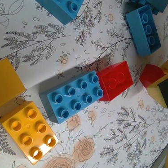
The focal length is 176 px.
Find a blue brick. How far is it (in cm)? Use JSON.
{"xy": [73, 96], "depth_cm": 17.6}
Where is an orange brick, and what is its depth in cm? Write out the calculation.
Position in the image: (30, 131)
Edge pixels: (15, 142), (45, 120)
Size in pixels = √((45 - 15)² + (142 - 120)²) = 37 px
Physical size ≈ 3.1 cm
Distance = focal length × physical size / size in pixels = 176 × 3.1 / 37 = 14.7 cm
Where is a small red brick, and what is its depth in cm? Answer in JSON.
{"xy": [115, 80], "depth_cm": 20.7}
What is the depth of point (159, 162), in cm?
29.9
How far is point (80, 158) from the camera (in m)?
0.206
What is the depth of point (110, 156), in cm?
23.4
